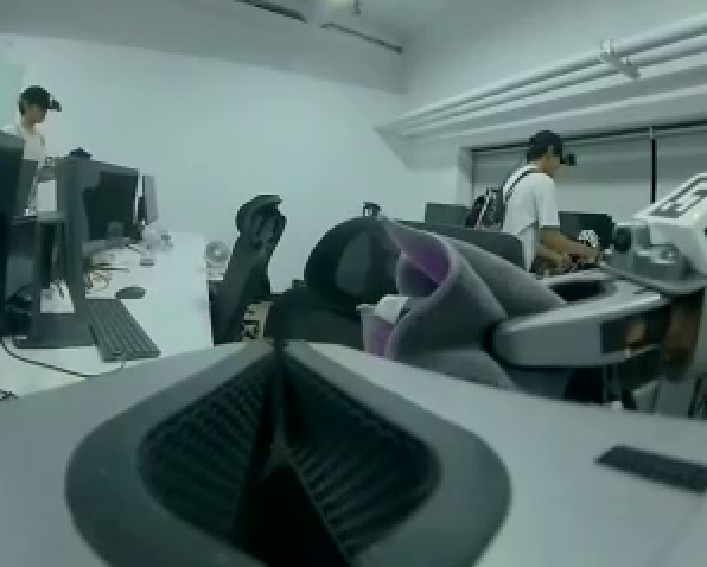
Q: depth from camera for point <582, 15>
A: About 2.07 m.
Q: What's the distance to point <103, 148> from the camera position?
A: About 2.73 m.
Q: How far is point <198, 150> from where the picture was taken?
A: About 3.15 m.
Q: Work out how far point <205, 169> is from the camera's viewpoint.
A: About 3.23 m.
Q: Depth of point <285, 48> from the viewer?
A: About 3.34 m.
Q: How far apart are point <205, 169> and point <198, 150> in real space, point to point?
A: About 0.21 m.
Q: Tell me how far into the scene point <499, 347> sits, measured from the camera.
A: About 0.22 m.
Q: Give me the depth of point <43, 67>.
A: About 2.24 m.
